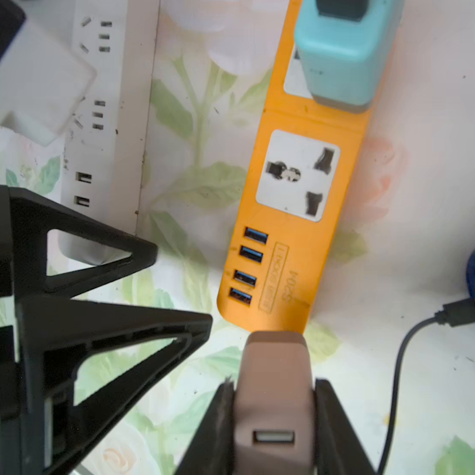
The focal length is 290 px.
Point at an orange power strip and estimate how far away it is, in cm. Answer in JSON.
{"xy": [307, 142], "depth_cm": 13.7}
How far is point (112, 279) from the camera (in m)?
0.19
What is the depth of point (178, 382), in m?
0.21
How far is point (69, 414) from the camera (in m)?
0.11
